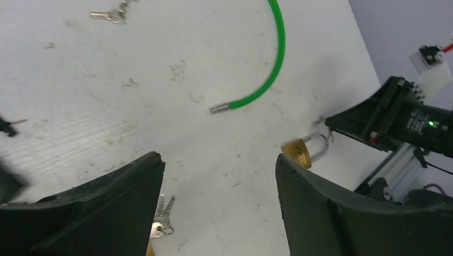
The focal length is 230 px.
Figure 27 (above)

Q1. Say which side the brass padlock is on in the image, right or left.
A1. right

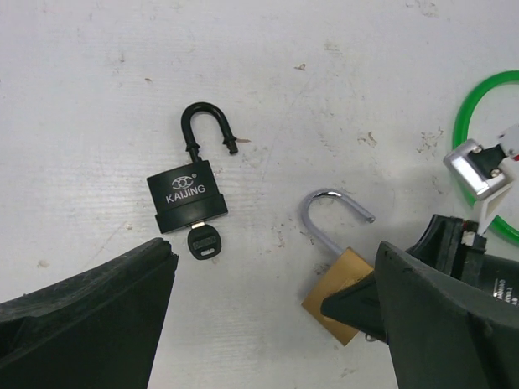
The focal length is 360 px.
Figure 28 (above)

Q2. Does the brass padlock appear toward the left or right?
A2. right

